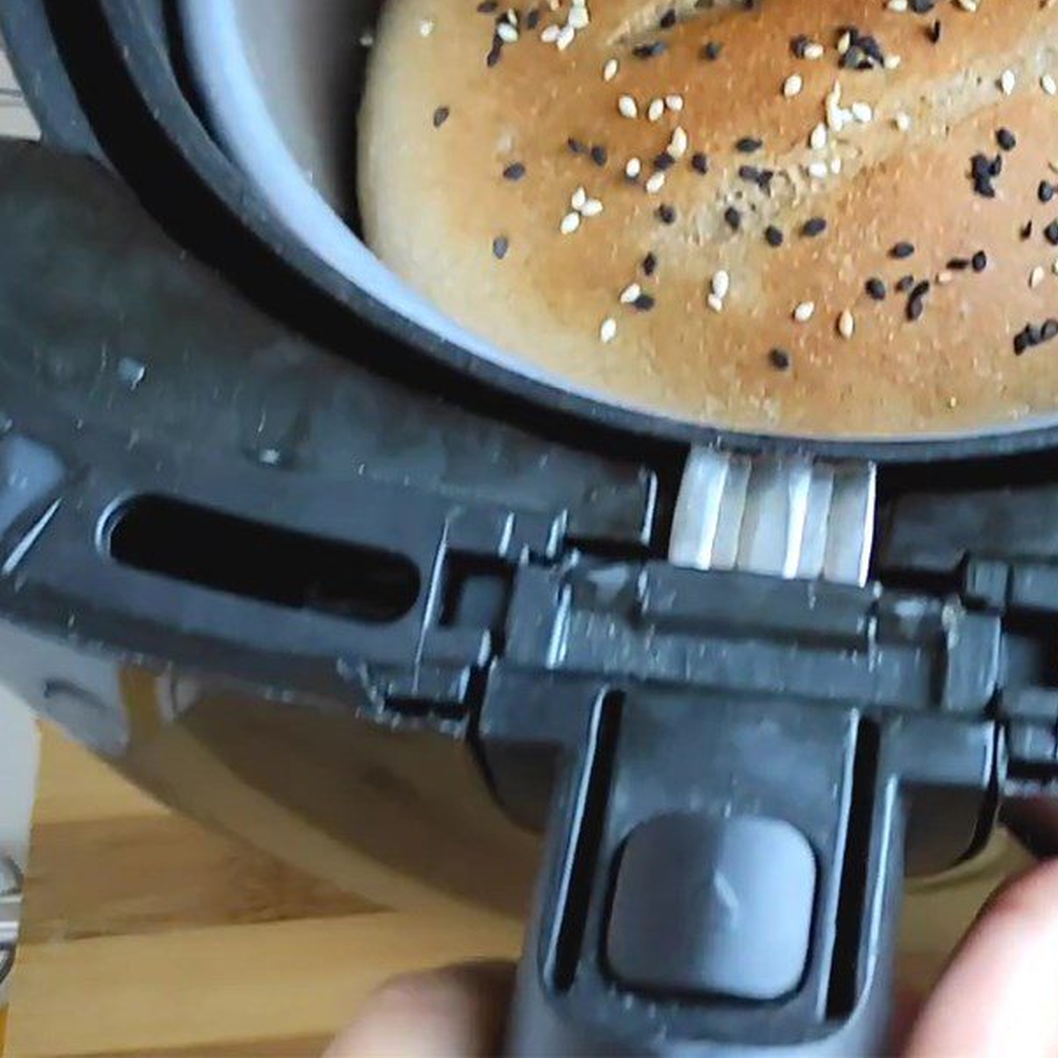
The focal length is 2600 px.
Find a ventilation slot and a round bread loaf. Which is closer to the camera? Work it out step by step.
Ventilation slot: pixel (262, 560), depth ≈ 39.4 cm
Round bread loaf: pixel (837, 120), depth ≈ 47.9 cm
Depths: 39.4 < 47.9
Closer: ventilation slot
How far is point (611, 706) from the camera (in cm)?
36.7
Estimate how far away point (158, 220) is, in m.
0.422
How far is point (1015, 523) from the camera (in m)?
0.384
